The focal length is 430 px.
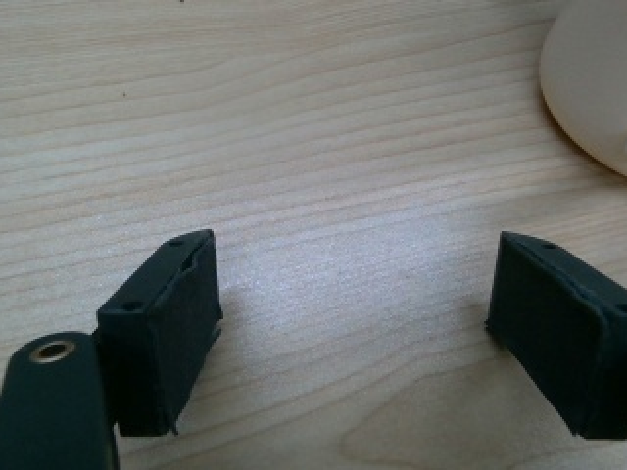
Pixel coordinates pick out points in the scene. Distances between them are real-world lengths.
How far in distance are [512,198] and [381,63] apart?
6.8 centimetres

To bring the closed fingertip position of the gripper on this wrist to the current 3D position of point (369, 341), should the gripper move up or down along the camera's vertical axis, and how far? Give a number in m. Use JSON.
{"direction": "down", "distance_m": 0.018}

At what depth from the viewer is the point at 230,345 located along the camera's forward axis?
103 mm

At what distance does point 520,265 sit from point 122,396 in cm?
7.3

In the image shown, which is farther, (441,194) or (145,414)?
(441,194)

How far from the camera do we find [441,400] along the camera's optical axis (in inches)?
3.82

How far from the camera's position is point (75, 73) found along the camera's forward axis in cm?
15.0

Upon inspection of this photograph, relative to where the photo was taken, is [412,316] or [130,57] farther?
[130,57]

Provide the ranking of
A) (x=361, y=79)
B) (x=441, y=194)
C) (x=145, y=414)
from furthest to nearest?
(x=361, y=79) → (x=441, y=194) → (x=145, y=414)

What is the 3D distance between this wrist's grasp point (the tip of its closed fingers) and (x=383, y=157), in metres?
0.038

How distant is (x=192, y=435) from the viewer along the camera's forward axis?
0.093 meters

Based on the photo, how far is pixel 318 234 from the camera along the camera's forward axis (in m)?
0.118

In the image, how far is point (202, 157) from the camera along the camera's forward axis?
5.18 inches

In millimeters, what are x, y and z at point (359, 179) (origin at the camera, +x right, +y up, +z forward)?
(14, 17, 127)

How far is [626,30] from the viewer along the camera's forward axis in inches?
4.13

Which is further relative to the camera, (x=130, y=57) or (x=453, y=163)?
(x=130, y=57)

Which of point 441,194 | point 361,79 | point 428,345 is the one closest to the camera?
point 428,345

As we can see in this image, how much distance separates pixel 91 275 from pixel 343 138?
3.28 inches

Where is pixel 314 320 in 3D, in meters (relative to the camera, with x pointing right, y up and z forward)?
(0.000, -0.021, 0.106)

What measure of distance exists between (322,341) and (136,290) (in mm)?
50

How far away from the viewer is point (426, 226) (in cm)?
12.0

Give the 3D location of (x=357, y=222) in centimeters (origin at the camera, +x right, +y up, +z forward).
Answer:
(1.2, 0.4, 12.0)

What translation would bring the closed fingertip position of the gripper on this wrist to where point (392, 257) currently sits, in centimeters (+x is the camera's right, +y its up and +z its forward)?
(1.2, 0.1, 0.1)

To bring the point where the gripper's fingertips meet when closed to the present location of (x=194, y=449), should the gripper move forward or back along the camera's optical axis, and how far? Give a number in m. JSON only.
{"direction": "back", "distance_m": 0.021}

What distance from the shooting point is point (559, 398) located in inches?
2.81

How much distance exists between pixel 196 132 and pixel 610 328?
4.71 inches

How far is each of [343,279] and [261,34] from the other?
0.342ft
